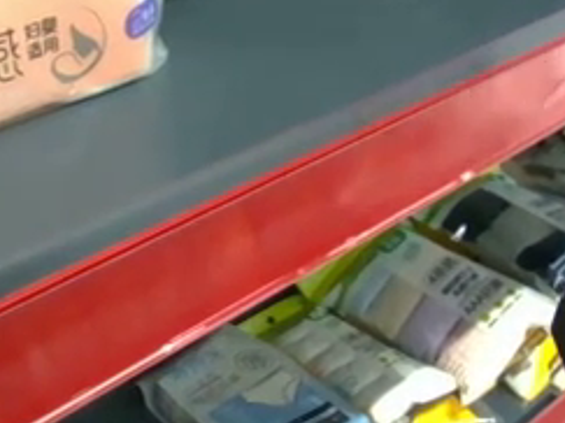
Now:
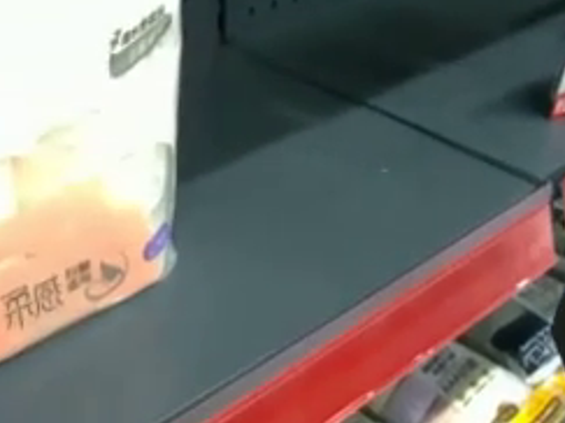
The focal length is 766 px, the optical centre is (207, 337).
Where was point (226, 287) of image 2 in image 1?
[228, 81]
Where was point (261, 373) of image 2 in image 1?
[272, 158]
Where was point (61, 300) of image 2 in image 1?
[20, 70]
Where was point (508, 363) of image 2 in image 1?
[536, 284]
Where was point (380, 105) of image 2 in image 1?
out of view
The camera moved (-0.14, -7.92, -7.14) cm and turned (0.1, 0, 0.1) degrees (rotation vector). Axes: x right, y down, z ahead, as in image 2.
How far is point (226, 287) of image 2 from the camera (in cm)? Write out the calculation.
Match in image 1: (228, 81)
Lens distortion: small
Without the rotation = (228, 81) rotated by (-0.1, 0, -0.1) degrees = (228, 82)
Shift in y = 82 - 287 = -205 px
Pixels from centre = 82 - 337 = -255 px
Depth = (focal length * move down - pixels from centre * move ahead) / shift = (766 * (-7.92) - (-255) * (-7.14)) / (-205) = (-6066.72 - 1820.7) / (-205) = -7887.42 / (-205) = 38.5 cm
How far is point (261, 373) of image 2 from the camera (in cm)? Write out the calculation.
Match in image 1: (272, 158)
Lens distortion: small
Without the rotation = (272, 158) rotated by (-0.1, 0, -0.1) degrees = (272, 159)
Shift in y = 159 - 373 = -214 px
Pixels from centre = 159 - 337 = -178 px
Depth = (focal length * move down - pixels from centre * move ahead) / shift = (766 * (-7.92) - (-178) * (-7.14)) / (-214) = (-6066.72 - 1270.92) / (-214) = -7337.64 / (-214) = 34.3 cm
